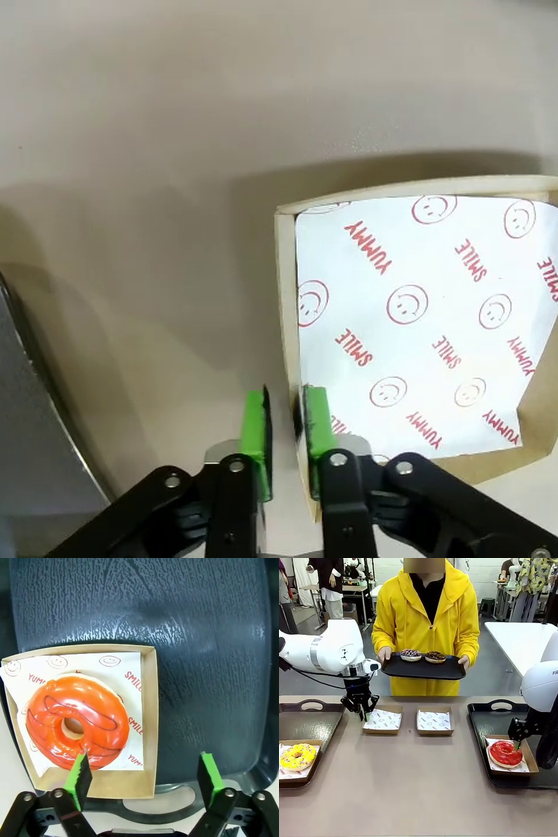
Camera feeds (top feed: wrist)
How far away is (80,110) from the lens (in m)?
0.13

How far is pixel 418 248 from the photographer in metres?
0.16

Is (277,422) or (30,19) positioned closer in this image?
(30,19)

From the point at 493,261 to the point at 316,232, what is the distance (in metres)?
0.08

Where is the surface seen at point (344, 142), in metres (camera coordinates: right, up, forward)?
(0.023, 0.048, 0.142)

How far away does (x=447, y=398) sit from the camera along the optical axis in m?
0.19

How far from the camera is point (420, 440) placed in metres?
0.20

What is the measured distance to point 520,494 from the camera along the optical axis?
0.23 metres

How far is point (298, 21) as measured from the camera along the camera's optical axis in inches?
4.96

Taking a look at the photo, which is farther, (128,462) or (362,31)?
(128,462)

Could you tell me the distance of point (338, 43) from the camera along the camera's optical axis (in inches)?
5.10

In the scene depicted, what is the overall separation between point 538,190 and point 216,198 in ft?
0.42

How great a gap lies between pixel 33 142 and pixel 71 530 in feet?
0.71

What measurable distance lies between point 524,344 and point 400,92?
0.13 meters

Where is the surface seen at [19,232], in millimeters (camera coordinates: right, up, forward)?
(-102, 18, 142)

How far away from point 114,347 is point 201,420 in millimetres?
51

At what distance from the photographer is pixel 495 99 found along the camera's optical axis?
139 mm

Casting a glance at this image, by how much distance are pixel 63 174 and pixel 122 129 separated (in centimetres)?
2.8

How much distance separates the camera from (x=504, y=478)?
0.727ft

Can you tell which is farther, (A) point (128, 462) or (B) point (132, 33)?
(A) point (128, 462)

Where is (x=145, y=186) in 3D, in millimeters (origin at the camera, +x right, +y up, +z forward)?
(-47, 33, 142)

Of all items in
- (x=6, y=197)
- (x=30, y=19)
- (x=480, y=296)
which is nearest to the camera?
(x=30, y=19)

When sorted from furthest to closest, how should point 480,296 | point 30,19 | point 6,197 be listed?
point 480,296 > point 6,197 > point 30,19
